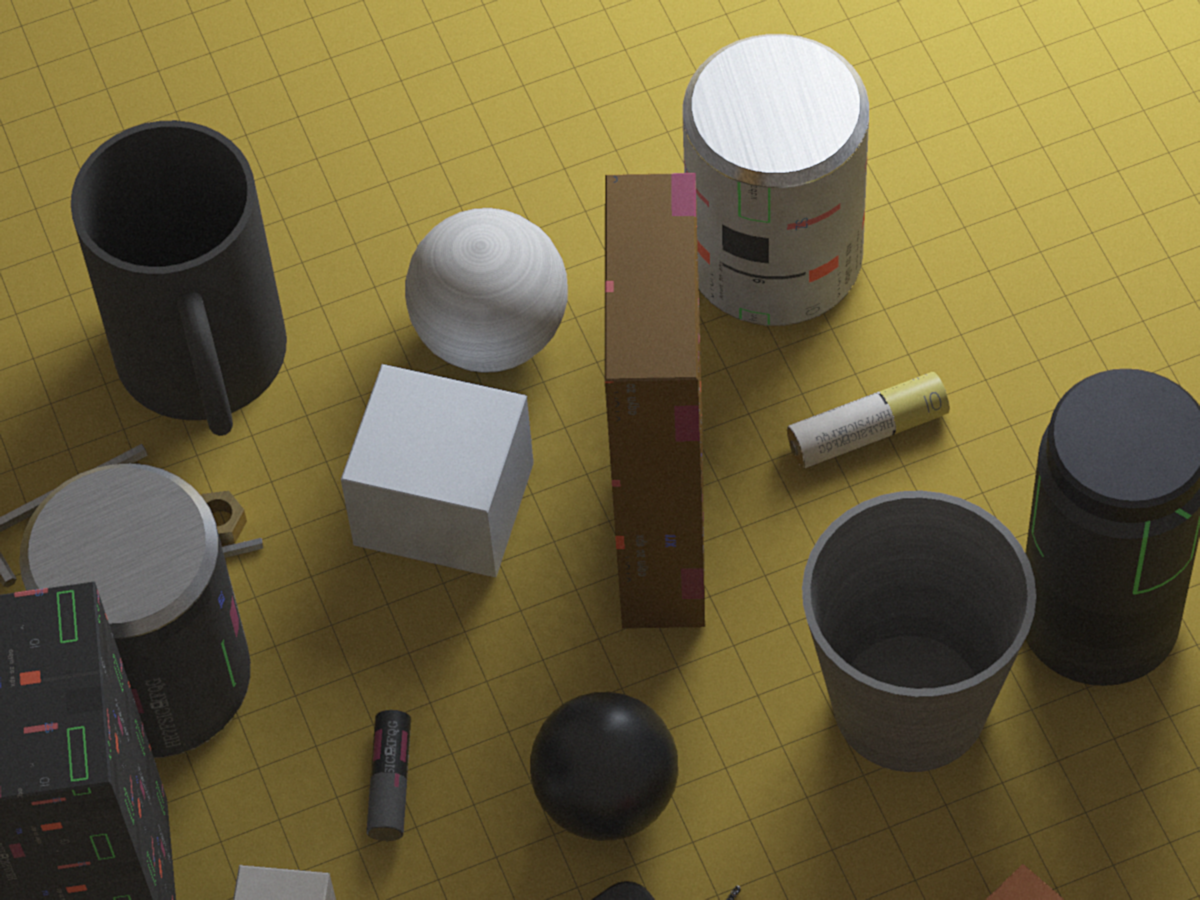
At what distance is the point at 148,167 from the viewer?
1.471 meters

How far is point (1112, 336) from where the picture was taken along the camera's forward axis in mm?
1515

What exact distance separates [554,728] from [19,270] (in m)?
0.340

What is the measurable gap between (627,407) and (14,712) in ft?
0.793

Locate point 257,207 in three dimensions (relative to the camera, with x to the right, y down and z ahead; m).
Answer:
(-0.135, -0.095, 1.439)

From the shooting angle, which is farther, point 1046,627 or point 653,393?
point 1046,627

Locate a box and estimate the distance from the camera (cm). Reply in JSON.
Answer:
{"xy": [655, 397], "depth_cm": 130.1}

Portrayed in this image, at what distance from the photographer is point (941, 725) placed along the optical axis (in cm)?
136.7

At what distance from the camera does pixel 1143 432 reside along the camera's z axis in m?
1.324

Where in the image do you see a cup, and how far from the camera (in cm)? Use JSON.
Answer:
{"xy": [916, 623], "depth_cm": 143.7}

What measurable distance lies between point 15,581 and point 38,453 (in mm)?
61

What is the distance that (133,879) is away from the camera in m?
1.296

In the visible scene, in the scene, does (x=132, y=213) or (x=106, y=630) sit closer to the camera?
(x=106, y=630)

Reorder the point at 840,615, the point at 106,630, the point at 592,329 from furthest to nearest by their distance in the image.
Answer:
1. the point at 592,329
2. the point at 840,615
3. the point at 106,630

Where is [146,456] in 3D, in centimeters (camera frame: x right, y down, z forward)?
(-18.6, 0.3, 150.3)

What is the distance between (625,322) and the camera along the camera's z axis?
130.2 centimetres

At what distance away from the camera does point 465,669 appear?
4.751 ft

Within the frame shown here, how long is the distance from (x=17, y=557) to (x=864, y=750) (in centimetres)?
35.2

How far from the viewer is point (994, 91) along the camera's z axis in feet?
5.182
